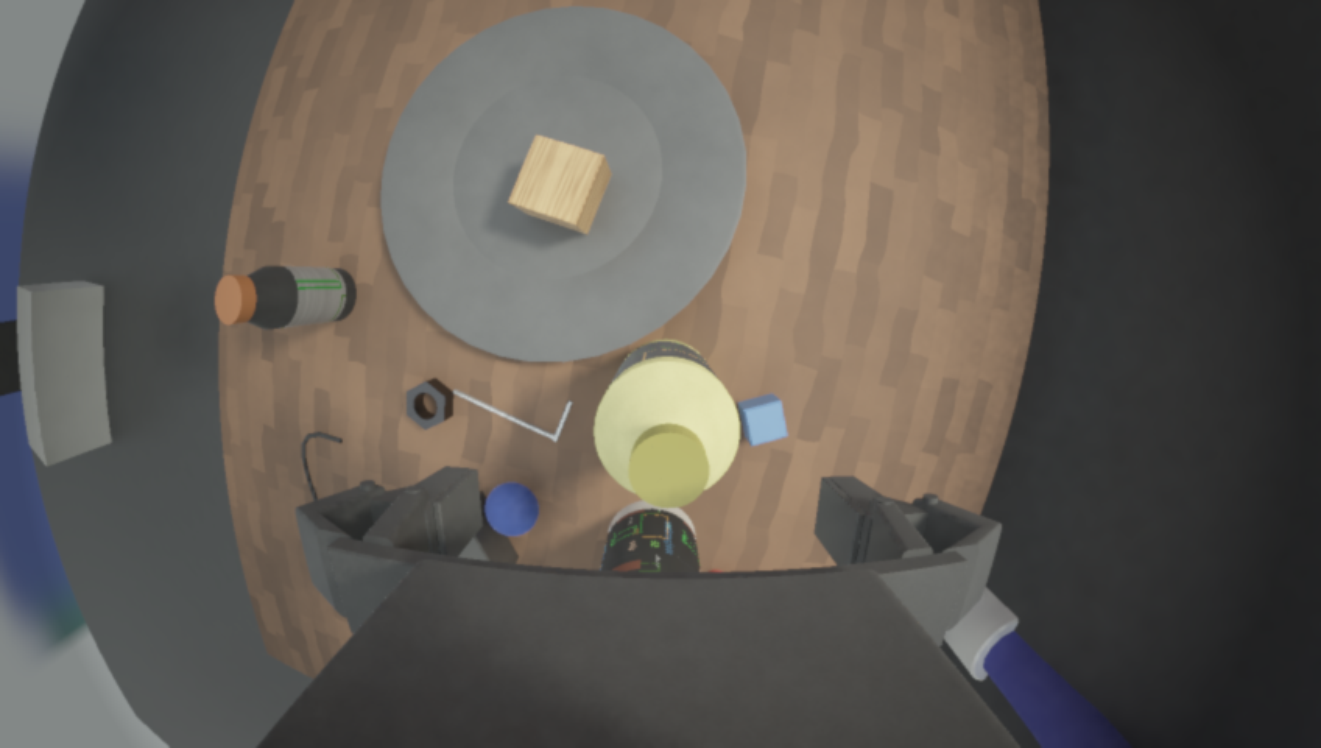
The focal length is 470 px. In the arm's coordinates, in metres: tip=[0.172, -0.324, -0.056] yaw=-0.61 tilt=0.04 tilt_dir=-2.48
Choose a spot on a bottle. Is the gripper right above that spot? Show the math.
Bottle: pixel (665, 449)
Going straight down, the gripper lands at: (650, 472)
Gap right in the picture ≈ 0.006 m
Gap up in the picture ≈ 0.009 m
Picture right, in the arm's axes = (cos(yaw), sin(yaw)) = (cos(-0.61), sin(-0.61)) = (0.820, -0.573)
Picture up, in the arm's axes = (-sin(yaw), cos(yaw)) = (0.573, 0.820)
Move = gap right * picture right + gap up * picture up = 0.006 * (0.820, -0.573) + 0.009 * (0.573, 0.820) = (0.010, 0.004) m
Goal = tip + move = (0.172, -0.324) + (0.010, 0.004) = (0.182, -0.320) m
Distance to move = sqrt(0.010^2 + 0.004^2) = 0.011 m
Lined up (within 0.02 m)? 0.011 < 0.02, so yes
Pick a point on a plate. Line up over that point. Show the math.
Plate: pixel (639, 215)
Going straight down, the gripper lands at: (650, 472)
Gap right in the picture ≈ -0.013 m
Gap up in the picture ≈ 0.118 m
Picture right, in the arm's axes = (cos(yaw), sin(yaw)) = (cos(-0.61), sin(-0.61)) = (0.820, -0.573)
Picture up, in the arm's axes = (-sin(yaw), cos(yaw)) = (0.573, 0.820)
Move = gap right * picture right + gap up * picture up = -0.013 * (0.820, -0.573) + 0.118 * (0.573, 0.820) = (0.057, 0.104) m
Goal = tip + move = (0.172, -0.324) + (0.057, 0.104) = (0.229, -0.220) m
Distance to move = sqrt(0.057^2 + 0.104^2) = 0.119 m
Lined up already (within 0.02 m)? 0.119 >= 0.02, so no
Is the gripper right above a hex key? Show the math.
Hex key: pixel (519, 421)
Going straight down, the gripper lands at: (650, 472)
Gap right in the picture ≈ -0.097 m
Gap up in the picture ≈ -0.026 m (measured in the arm's xy plane; from this camera angle, the point appears above the landing spot)
Picture right, in the arm's axes = (cos(yaw), sin(yaw)) = (cos(-0.61), sin(-0.61)) = (0.820, -0.573)
Picture up, in the arm's axes = (-sin(yaw), cos(yaw)) = (0.573, 0.820)
Move = gap right * picture right + gap up * picture up = -0.097 * (0.820, -0.573) + (-0.026) * (0.573, 0.820) = (-0.094, 0.034) m
Goal = tip + move = (0.172, -0.324) + (-0.094, 0.034) = (0.078, -0.290) m
Distance to move = sqrt((-0.094)^2 + 0.034^2) = 0.100 m
Lined up (within 0.02 m)? 0.100 >= 0.02, so no
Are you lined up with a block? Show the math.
Block: pixel (762, 419)
Going straight down, the gripper lands at: (650, 472)
Gap right in the picture ≈ 0.072 m
Gap up in the picture ≈ -0.014 m (measured in the arm's xy plane; from this camera angle, the point appears above the landing spot)
Picture right, in the arm's axes = (cos(yaw), sin(yaw)) = (cos(-0.61), sin(-0.61)) = (0.820, -0.573)
Picture up, in the arm's axes = (-sin(yaw), cos(yaw)) = (0.573, 0.820)
Move = gap right * picture right + gap up * picture up = 0.072 * (0.820, -0.573) + (-0.014) * (0.573, 0.820) = (0.051, -0.053) m
Goal = tip + move = (0.172, -0.324) + (0.051, -0.053) = (0.223, -0.377) m
Distance to move = sqrt(0.051^2 + (-0.053)^2) = 0.074 m
Lined up (within 0.02 m)? 0.074 >= 0.02, so no
